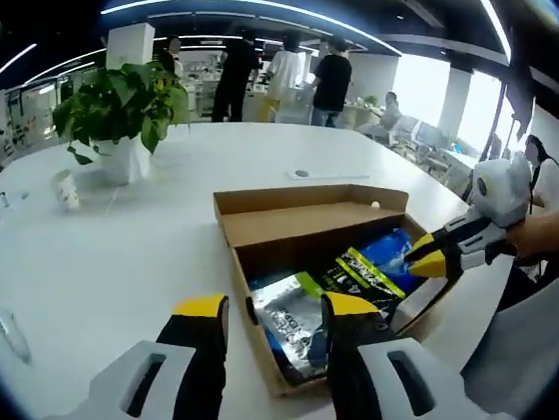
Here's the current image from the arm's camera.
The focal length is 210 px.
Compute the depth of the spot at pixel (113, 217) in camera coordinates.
328 millimeters.
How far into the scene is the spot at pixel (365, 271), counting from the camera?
Its depth is about 257 millimeters.
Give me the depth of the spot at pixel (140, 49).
It's about 2961 millimeters away.
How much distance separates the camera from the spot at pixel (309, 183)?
It's about 546 millimeters away.
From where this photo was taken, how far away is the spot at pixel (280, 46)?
Approximately 2595 millimeters.
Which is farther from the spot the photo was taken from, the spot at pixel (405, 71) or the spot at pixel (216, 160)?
It would be the spot at pixel (405, 71).
